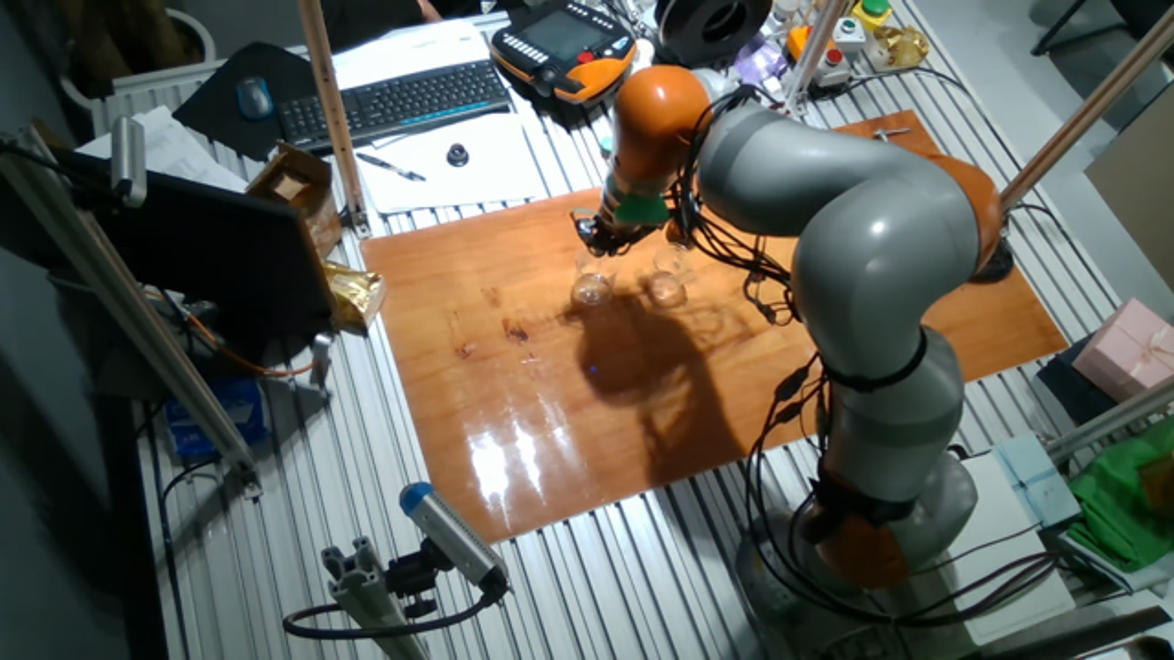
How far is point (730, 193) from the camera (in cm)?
91.1
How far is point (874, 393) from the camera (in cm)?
84.3
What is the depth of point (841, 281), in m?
0.749
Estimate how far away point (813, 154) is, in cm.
86.6
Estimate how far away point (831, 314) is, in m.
0.769
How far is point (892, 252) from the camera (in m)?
0.738
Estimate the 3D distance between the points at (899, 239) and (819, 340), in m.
0.130
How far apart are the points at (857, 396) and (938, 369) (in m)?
0.083
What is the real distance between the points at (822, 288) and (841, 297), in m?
0.019
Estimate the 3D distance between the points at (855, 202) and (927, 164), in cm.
8.8
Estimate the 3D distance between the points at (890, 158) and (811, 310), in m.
0.181
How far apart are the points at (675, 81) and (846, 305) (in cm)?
40.8
